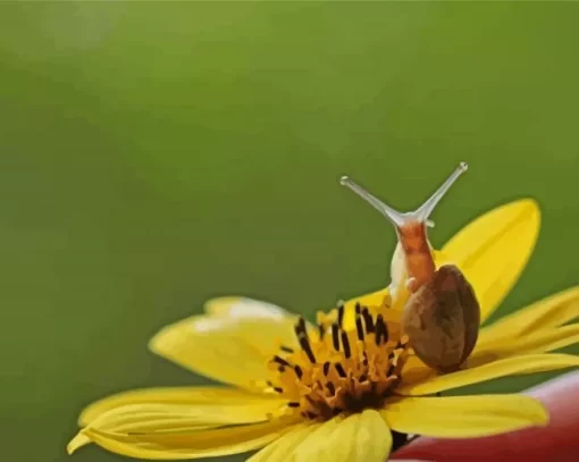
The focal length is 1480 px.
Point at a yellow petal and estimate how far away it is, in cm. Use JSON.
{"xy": [175, 410], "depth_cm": 10.7}
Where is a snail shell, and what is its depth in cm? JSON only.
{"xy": [443, 319], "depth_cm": 10.1}
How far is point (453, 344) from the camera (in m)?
0.101
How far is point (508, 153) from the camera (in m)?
0.122
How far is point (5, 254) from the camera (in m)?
0.122
